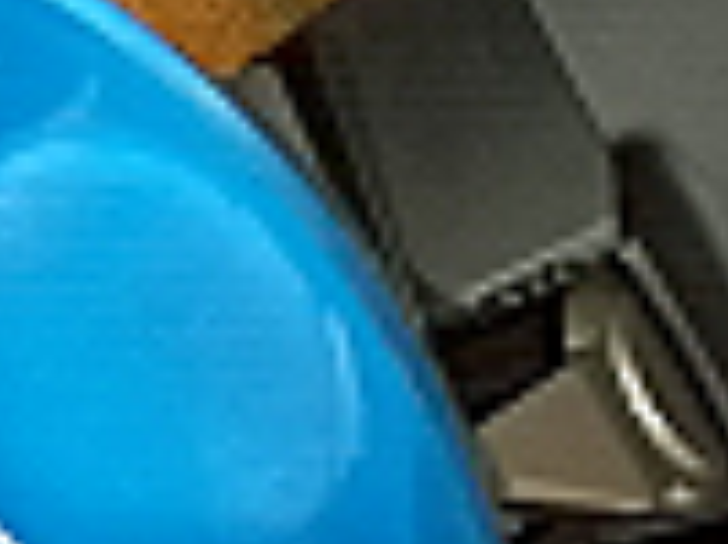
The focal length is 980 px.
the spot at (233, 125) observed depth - 10.5 cm.
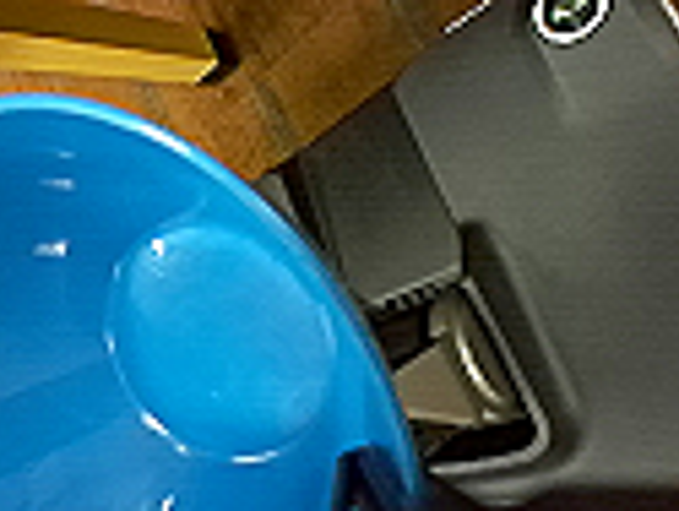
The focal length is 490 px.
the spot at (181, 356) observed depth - 18.1 cm.
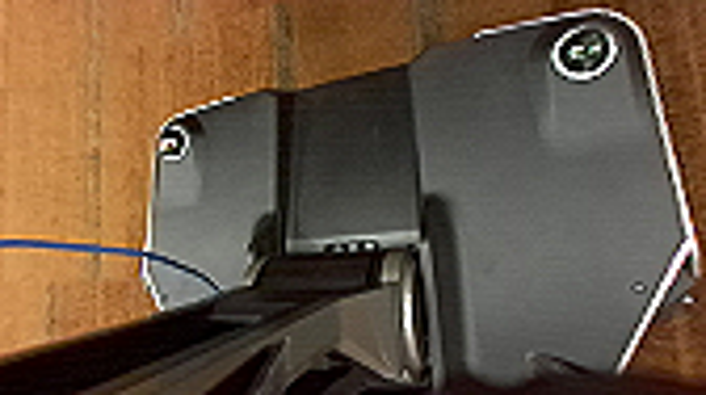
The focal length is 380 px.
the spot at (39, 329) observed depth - 113.7 cm.
